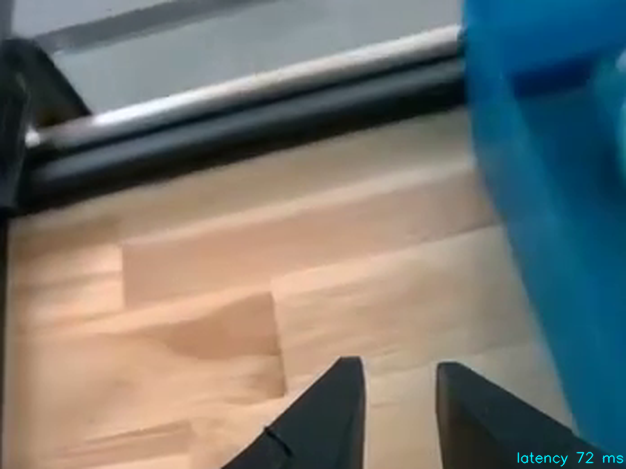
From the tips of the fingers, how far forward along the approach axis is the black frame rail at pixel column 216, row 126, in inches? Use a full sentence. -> The remaining forward travel before the fingers are even with the black frame rail at pixel column 216, row 126 is 5.5 inches.
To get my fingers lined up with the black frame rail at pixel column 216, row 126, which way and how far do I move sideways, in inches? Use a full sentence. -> The lateral move that lines the hand up with the black frame rail at pixel column 216, row 126 is 2.4 inches to the left.
